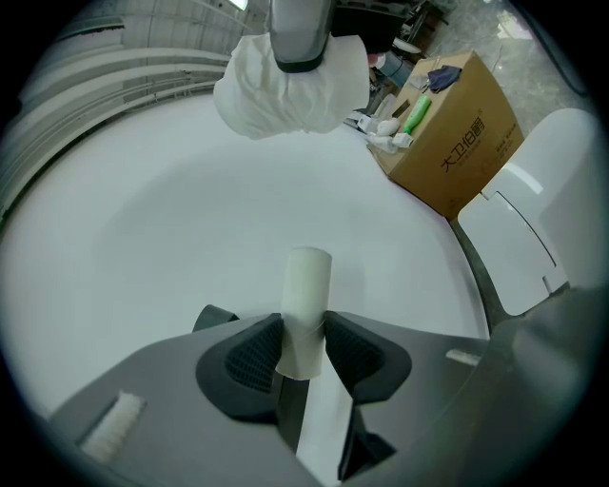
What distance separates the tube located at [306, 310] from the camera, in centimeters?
10.5 centimeters
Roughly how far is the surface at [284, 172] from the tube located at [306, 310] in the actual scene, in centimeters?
35.4 centimeters
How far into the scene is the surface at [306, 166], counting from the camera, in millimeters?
416 millimeters
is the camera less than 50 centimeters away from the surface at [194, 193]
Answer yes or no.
yes
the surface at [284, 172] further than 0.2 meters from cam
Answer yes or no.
yes
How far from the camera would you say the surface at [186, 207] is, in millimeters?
215 millimeters
